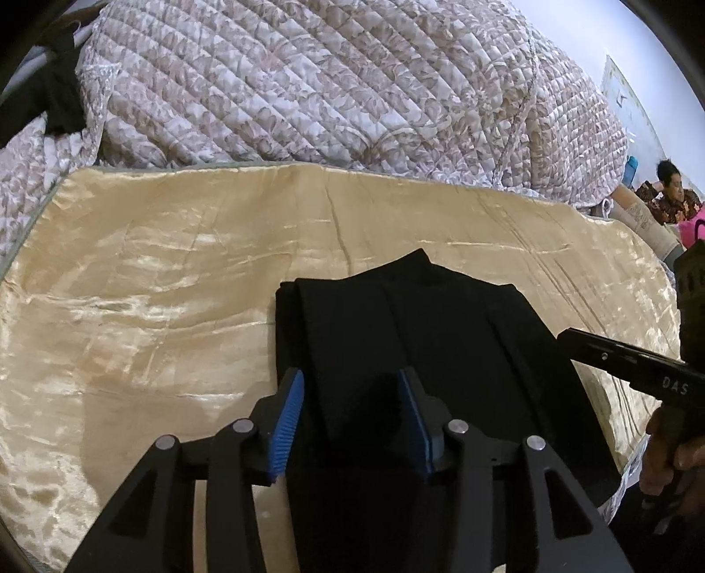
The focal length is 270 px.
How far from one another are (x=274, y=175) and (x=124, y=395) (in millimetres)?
300

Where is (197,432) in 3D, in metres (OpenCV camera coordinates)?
(-0.081, 0.070, 0.117)

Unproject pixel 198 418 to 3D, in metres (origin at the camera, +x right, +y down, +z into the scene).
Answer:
(-0.082, 0.064, 0.123)

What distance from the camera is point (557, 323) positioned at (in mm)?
211

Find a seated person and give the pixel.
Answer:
(669, 194)

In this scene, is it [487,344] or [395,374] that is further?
[487,344]

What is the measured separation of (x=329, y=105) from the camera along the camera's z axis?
1.075ft

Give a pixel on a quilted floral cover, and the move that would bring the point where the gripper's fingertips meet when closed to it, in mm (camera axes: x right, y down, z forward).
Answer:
[330, 79], offset (-27, -372, 176)

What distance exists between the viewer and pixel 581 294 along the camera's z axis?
25.9cm

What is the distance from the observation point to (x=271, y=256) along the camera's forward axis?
0.22 meters

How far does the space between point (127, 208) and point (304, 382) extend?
0.29 meters

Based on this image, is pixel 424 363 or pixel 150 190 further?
pixel 150 190

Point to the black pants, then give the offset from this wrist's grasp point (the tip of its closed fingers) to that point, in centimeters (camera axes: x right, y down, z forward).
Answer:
(396, 334), offset (2.7, -1.7, 1.8)

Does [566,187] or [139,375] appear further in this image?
[566,187]

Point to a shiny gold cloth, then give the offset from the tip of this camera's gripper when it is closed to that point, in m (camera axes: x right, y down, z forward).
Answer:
(154, 272), offset (-0.166, -0.060, 0.057)

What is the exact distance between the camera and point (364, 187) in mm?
330

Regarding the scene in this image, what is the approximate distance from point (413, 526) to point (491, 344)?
0.12 m

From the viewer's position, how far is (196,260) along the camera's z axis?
0.21 m

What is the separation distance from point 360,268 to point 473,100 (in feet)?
1.25

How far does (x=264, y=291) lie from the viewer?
19.0 centimetres

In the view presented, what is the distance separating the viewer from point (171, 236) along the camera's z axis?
21.7 centimetres
